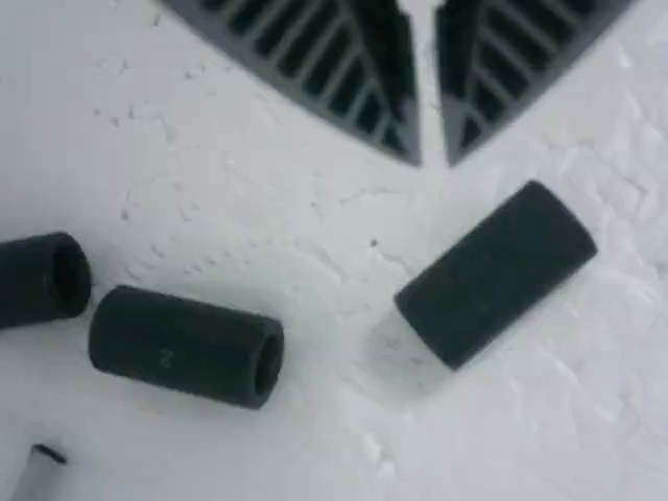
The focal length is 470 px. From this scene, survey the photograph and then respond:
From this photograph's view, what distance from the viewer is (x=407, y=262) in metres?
0.194

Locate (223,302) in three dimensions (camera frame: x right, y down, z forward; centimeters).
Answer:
(-5.1, 2.1, 19.5)

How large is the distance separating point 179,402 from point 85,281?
6.3 centimetres

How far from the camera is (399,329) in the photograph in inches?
7.68

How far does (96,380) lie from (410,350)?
0.131 meters

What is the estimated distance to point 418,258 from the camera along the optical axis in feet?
0.636

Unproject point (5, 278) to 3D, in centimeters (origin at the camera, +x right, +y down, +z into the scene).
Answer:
(-12.8, 1.0, 17.7)

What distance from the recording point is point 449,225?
193 mm

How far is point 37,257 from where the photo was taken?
0.179 metres

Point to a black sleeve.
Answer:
(496, 273)

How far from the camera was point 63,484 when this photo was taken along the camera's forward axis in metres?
0.197

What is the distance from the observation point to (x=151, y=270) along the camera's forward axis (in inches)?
7.67

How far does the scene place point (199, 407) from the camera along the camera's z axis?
19.6 centimetres
